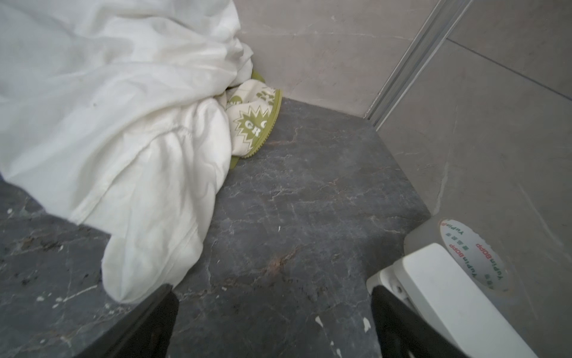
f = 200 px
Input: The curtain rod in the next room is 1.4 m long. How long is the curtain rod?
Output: The curtain rod is 1.4 m long.
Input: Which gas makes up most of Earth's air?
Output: Nitrogen makes up most of Earth's air.
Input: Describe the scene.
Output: A draped white cloth hangs over a dark, marbled surface, partly covering a cream and green item with a jagged printed shape. On the right are a white box-like object and a roll with printed markings, next to grey tiled walls. The dark tips of a gripper show at the bottom edge.
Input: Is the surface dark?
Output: Yes, the surface is dark grey with a marbled look.
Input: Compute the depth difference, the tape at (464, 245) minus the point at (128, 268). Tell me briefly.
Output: Approximately 12.6 cm.
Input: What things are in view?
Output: A white cloth, a cream and green printed item, a white box-like object, a printed roll, dark gripper tips, a marbled surface and grey tiled walls are in view.
